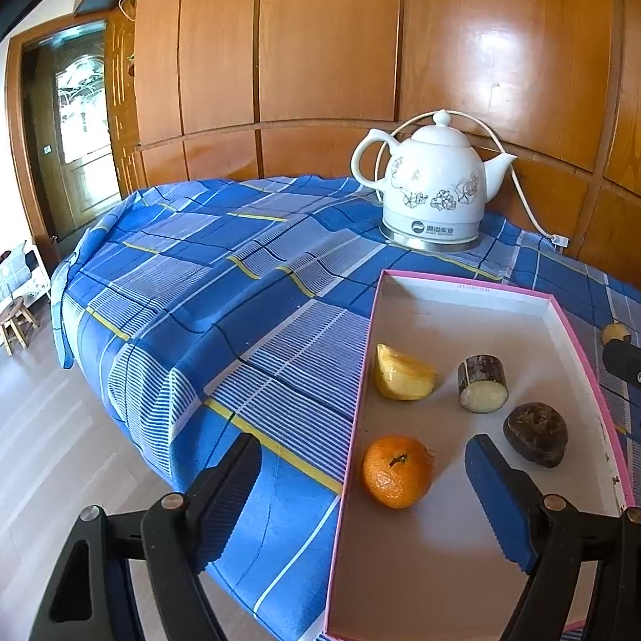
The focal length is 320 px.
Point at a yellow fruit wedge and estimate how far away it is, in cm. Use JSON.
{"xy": [406, 373], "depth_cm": 21.2}
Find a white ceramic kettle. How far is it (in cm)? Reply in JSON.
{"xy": [432, 194], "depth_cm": 36.0}
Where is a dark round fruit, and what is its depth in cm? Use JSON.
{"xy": [537, 435], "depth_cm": 17.6}
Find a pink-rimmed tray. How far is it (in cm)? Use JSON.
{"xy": [432, 568], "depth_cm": 14.2}
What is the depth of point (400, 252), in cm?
40.1
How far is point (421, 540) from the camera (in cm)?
15.4
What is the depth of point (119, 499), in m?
0.58
